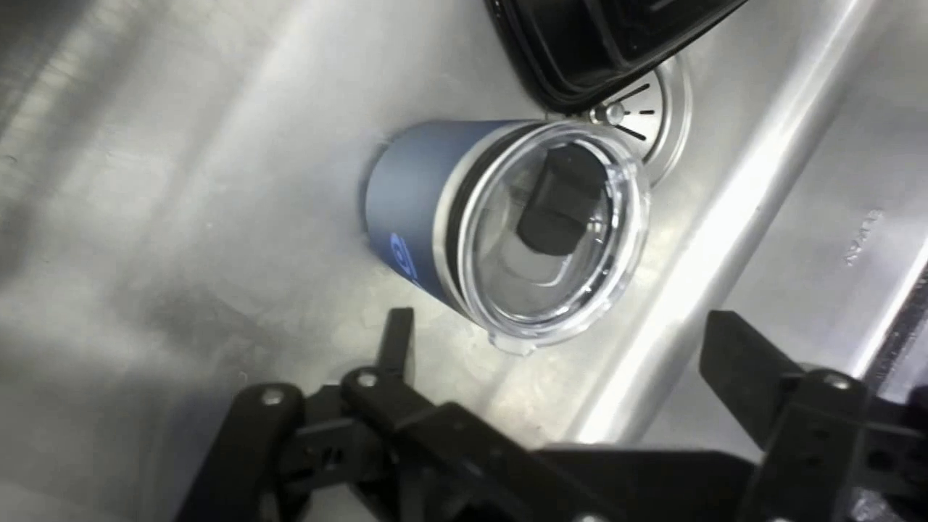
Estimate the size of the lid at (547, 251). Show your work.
Real size ≈ 9.0 cm
Opposite edges: (532, 346), (570, 121)
Size in the image = √((570 - 532)² + (346 - 121)²) = 228 px
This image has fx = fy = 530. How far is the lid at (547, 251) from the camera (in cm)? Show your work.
Distance = focal length · real size / size in the image = 530 · 9.0 / 228 = 20.9 cm
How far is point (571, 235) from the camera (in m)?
0.22
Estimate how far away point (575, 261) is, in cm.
22.1
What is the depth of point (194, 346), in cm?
26.7
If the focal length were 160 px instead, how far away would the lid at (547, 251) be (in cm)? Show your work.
Distance = focal length · real size / size in the image = 160 · 9.0 / 228 = 6.3 cm
